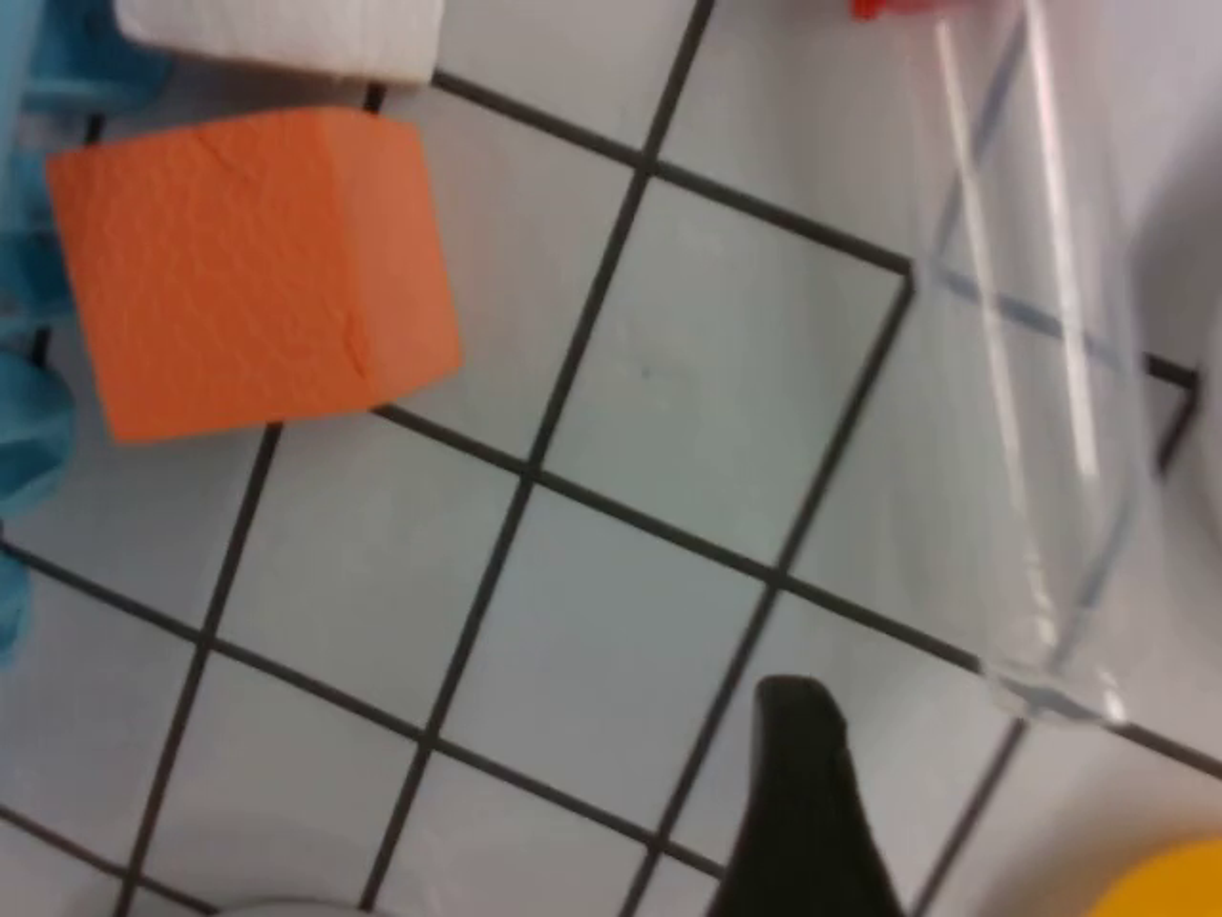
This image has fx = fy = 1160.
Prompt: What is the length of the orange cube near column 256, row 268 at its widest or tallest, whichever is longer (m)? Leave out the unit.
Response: 0.053

